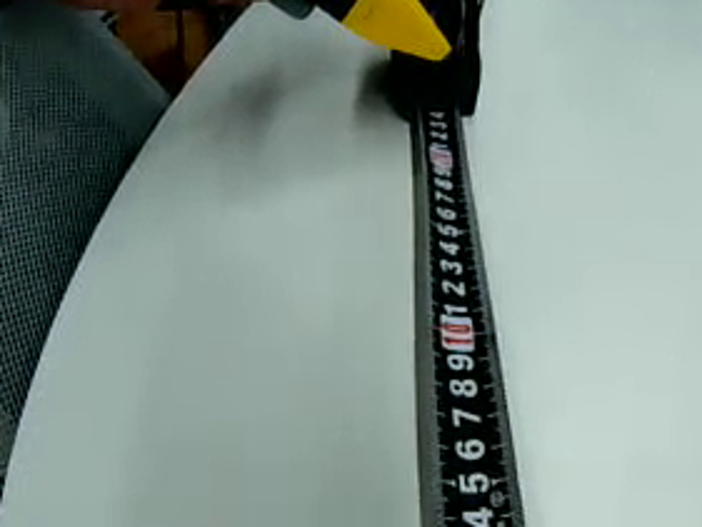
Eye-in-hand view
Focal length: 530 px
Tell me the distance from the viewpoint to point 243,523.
14.5 cm
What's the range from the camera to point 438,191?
21.5 cm
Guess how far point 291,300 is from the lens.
20.2 cm
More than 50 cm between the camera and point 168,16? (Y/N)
Y
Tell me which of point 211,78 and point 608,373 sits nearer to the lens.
point 608,373
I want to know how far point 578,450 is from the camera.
13.7 cm
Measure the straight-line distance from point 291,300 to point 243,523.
8.5 cm
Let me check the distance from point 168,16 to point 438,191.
94.6 cm
